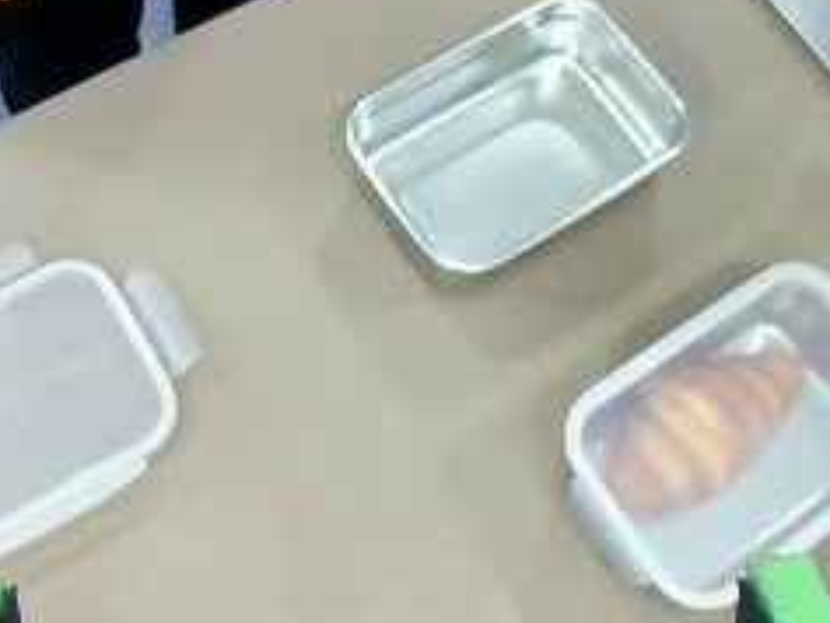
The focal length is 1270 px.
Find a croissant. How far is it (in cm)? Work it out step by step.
Pixel: (705, 421)
Endpoints: (656, 377), (745, 466)
Size in the image = sqrt((745 - 656)^2 + (466 - 377)^2) = 126 px
Actual size ≈ 7.0 cm
Depth = focal length * actual size / size in the image = 1270 * 7.0 / 126 = 70.6 cm
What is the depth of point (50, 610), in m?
0.649
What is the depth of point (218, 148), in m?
0.768
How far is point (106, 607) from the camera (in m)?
0.653
